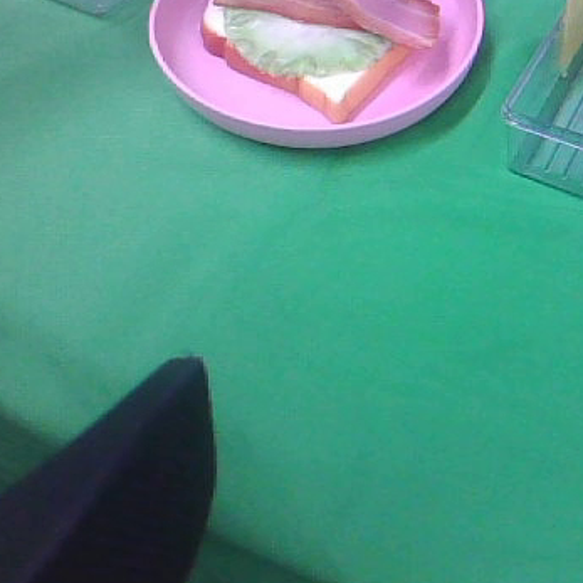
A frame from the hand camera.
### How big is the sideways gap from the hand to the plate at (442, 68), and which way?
right by 2.3 cm

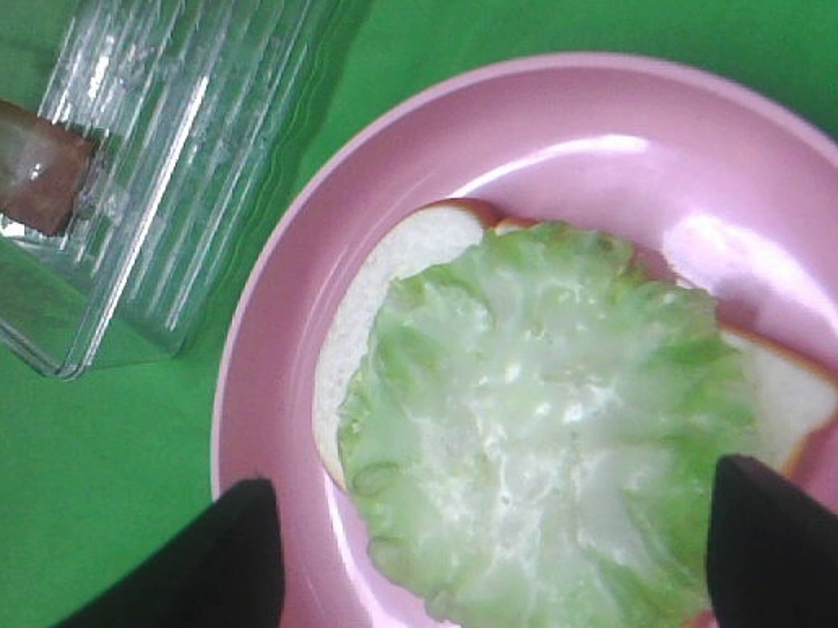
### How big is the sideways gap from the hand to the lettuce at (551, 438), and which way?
right by 2.0 cm

